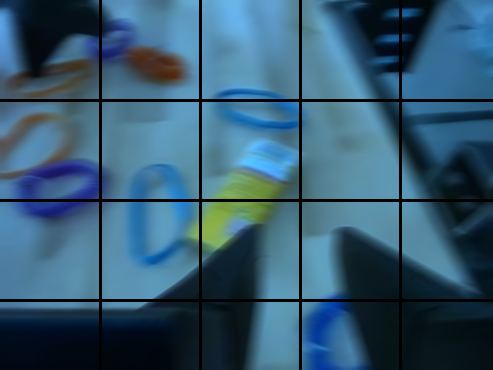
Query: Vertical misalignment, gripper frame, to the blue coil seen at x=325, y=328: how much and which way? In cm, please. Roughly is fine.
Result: down 7 centimeters
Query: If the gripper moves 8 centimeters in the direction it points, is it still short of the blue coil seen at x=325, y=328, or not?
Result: no
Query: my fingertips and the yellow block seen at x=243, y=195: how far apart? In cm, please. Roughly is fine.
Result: 11 centimeters
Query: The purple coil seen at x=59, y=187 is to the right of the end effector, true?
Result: no
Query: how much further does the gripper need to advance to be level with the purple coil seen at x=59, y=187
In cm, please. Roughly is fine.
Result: 12 centimeters
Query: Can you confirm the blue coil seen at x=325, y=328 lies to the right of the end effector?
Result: yes
